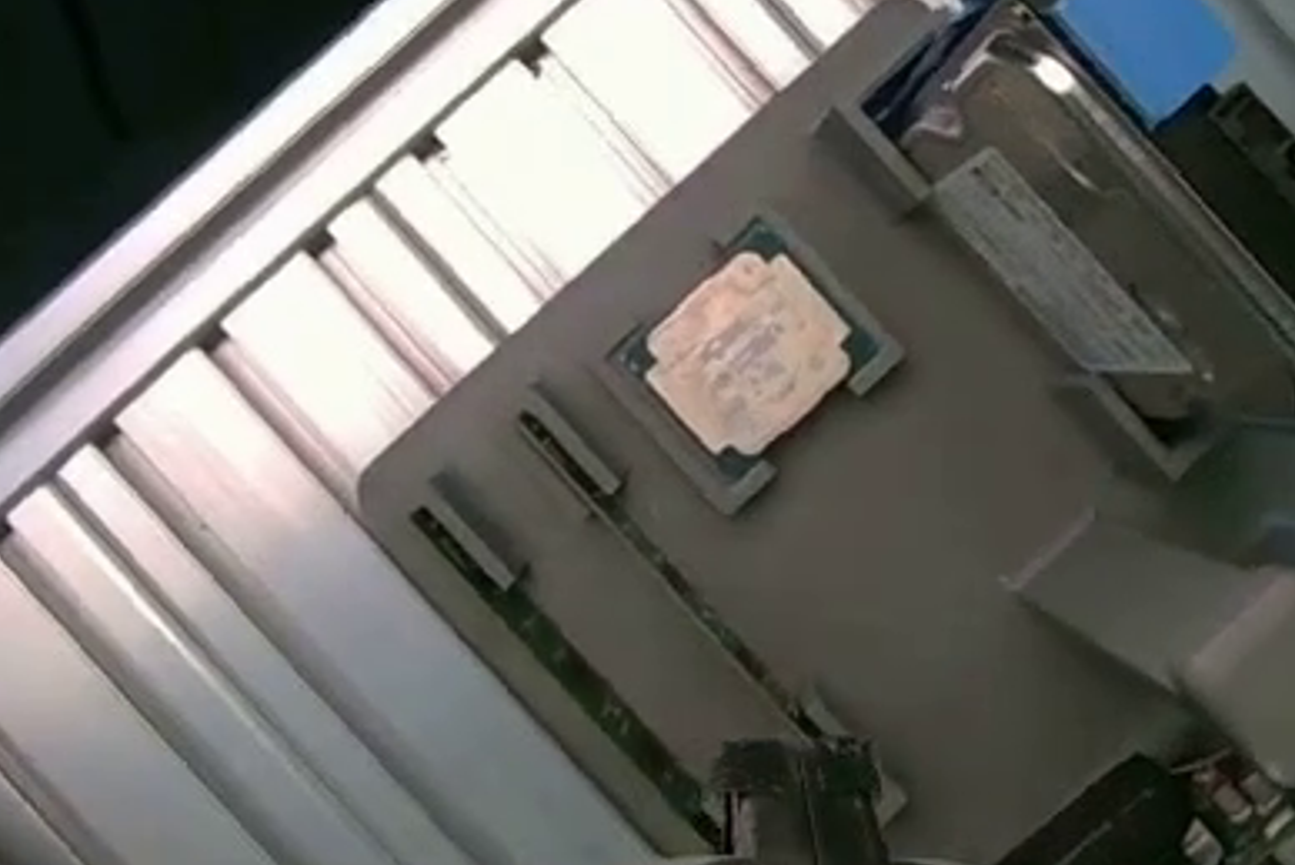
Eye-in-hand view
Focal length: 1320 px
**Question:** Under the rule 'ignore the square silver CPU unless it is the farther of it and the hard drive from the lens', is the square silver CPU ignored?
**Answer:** No.

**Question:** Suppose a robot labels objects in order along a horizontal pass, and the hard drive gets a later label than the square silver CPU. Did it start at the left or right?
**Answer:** Left.

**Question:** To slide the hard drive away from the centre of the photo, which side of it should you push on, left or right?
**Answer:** Left.

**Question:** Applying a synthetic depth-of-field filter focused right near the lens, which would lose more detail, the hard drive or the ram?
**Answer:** The ram.

